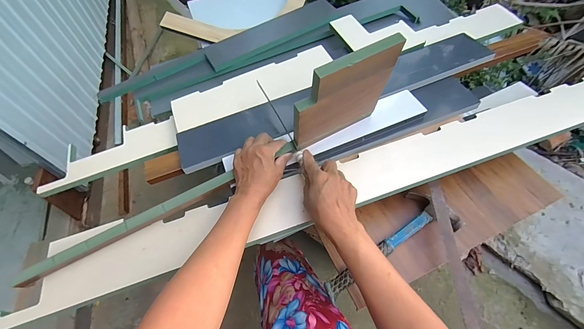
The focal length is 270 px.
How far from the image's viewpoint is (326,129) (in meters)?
0.486

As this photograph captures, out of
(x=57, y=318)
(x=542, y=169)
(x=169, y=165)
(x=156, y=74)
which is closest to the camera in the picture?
(x=169, y=165)

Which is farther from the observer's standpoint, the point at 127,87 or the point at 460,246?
the point at 127,87

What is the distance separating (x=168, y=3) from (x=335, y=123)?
1.797m

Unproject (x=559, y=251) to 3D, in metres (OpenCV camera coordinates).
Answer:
(0.923, 0.300, 0.943)

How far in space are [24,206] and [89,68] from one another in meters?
0.672

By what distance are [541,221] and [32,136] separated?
1.799 m

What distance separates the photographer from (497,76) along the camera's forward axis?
1.180m

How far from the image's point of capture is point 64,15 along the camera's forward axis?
117.3 centimetres

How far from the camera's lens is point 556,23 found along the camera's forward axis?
120.5cm

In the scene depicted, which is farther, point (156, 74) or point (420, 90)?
point (156, 74)

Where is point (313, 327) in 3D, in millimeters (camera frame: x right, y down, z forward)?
(36, 271, 456)

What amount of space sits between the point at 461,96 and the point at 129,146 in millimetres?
732

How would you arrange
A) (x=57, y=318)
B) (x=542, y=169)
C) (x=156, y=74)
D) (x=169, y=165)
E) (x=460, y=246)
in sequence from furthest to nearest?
(x=542, y=169) → (x=57, y=318) → (x=156, y=74) → (x=169, y=165) → (x=460, y=246)

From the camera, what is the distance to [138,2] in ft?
5.582

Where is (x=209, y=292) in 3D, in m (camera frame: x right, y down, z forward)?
(-0.093, 0.144, 0.308)

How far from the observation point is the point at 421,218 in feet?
1.653

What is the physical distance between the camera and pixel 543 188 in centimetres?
52.8

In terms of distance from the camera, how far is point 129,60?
1493 mm

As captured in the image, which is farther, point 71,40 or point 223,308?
point 71,40

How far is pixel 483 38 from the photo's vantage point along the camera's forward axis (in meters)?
0.636

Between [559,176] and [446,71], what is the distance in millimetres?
906

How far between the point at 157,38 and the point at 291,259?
62.09 inches
